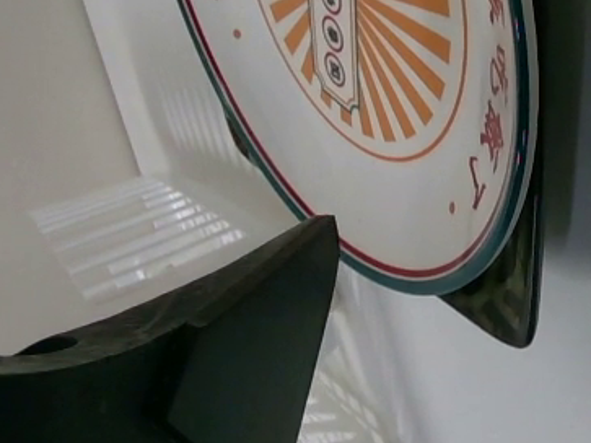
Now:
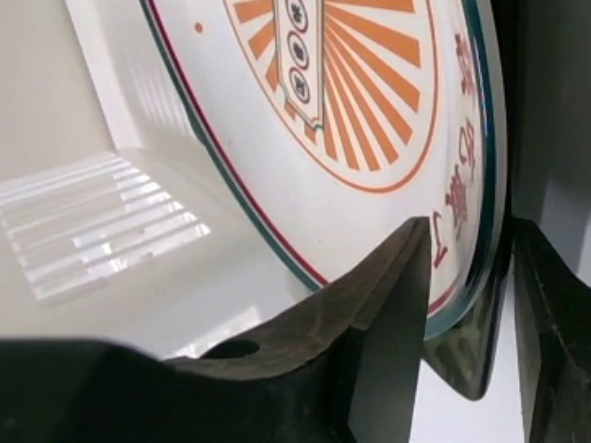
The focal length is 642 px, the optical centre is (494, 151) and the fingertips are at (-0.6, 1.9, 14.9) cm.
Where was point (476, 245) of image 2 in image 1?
[511, 170]
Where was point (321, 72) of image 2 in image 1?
[355, 49]
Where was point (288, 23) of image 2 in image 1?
[323, 8]
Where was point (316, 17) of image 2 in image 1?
out of view
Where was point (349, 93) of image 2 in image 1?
[383, 63]
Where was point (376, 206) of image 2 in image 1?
[413, 173]
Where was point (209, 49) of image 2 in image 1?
[247, 53]
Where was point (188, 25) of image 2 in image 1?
[227, 32]
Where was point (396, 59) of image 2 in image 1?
[426, 15]
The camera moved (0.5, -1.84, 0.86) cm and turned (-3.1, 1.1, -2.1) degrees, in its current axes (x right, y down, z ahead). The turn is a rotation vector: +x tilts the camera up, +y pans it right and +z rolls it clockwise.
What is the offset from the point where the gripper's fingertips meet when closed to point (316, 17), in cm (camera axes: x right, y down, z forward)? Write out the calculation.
Same point in image 1: out of view, so can't triangulate
Estimated depth ≈ 18.8 cm
Right of the camera = (x - centre x) · depth / focal length = (316 - 494) · 18.8 / 642 = -5.2 cm
Down from the camera = (y - centre y) · depth / focal length = (17 - 151) · 18.8 / 642 = -3.9 cm
From the fingertips = (right, down, depth) - fingertips = (-5.2, -3.9, 18.8) - (-0.6, 1.9, 14.9) = (-4.6, -5.8, 3.9) cm
Would closing now pinch that exact spot? no
